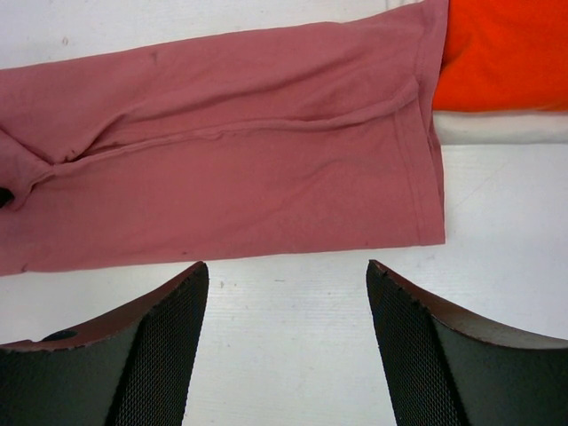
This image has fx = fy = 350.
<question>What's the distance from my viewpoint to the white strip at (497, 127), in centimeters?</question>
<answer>About 29.3 cm.</answer>
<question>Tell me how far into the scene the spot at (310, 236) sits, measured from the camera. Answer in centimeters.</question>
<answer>About 35.1 cm.</answer>
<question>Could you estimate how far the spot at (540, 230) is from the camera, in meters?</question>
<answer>About 0.317 m.</answer>
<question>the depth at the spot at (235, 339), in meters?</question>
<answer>About 0.376 m.</answer>
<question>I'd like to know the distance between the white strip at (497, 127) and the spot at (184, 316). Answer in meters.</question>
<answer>About 0.298 m.</answer>
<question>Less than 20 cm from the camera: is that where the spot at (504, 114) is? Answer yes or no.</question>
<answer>No.</answer>
